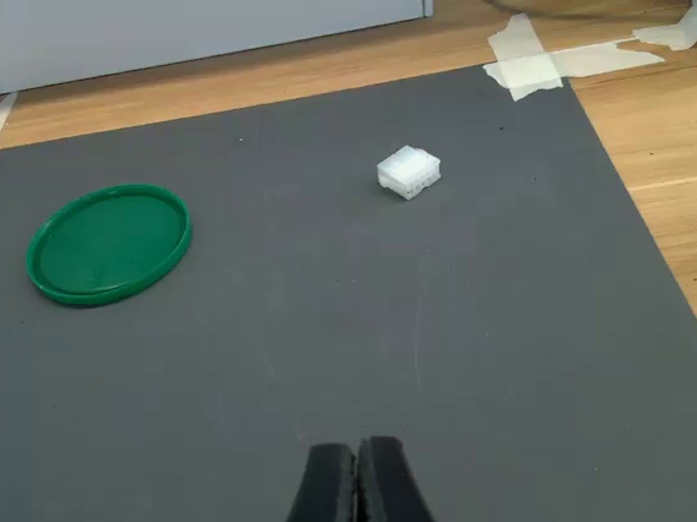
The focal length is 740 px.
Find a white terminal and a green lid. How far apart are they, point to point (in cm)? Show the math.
White terminal: at (410, 170), depth ≈ 38.7 cm
Green lid: at (111, 242), depth ≈ 40.7 cm
Difference across the image ≈ 16.5 cm
Depth difference = 40.7 − 38.7 = 2.0 cm
Straight-line distance = √(difference across the image² + depth difference²) = √(16.5² + 2.0²) = 16.6 cm
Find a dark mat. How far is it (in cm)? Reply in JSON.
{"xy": [296, 355], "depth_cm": 33.1}
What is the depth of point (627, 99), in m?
0.417
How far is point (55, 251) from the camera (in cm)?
41.0
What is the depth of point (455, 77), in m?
0.459
